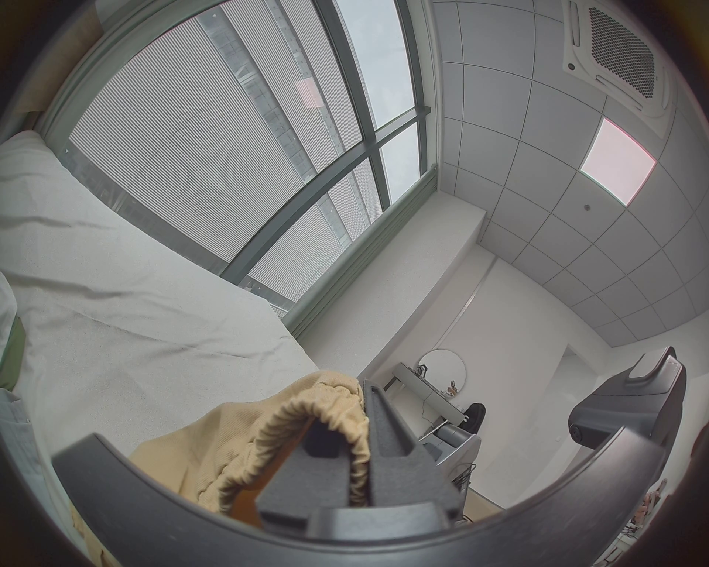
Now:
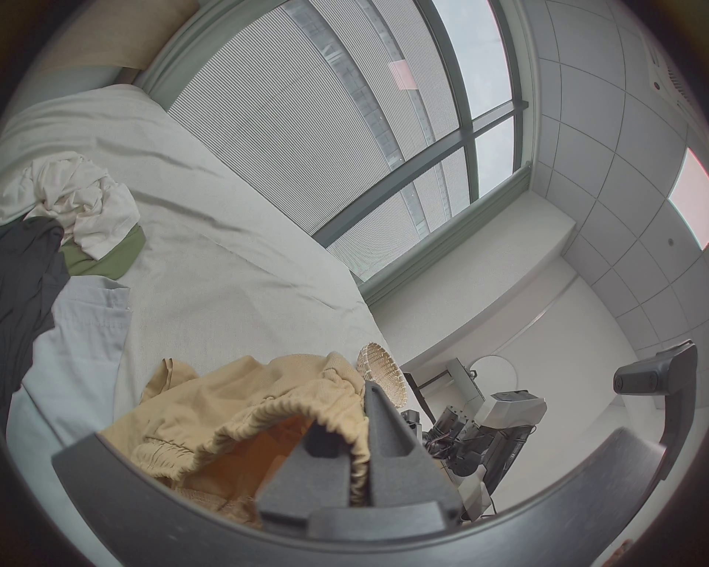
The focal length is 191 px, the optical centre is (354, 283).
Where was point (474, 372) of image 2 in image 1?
[424, 367]
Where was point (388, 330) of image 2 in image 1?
[322, 357]
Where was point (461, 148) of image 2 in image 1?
[366, 159]
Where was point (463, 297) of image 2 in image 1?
[392, 304]
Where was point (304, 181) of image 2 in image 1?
[202, 214]
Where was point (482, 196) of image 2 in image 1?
[394, 202]
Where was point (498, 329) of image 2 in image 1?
[434, 324]
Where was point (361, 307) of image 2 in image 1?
[286, 342]
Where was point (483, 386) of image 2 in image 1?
[435, 381]
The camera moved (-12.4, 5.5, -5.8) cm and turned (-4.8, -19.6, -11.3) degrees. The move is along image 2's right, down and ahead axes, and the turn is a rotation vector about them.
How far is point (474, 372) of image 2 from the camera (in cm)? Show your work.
Match in image 1: (424, 367)
Lens distortion: too large to triangulate
Estimated depth ≈ 204.9 cm
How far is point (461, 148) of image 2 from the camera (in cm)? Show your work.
Match in image 1: (366, 159)
Lens distortion: too large to triangulate
Estimated depth ≈ 132.5 cm
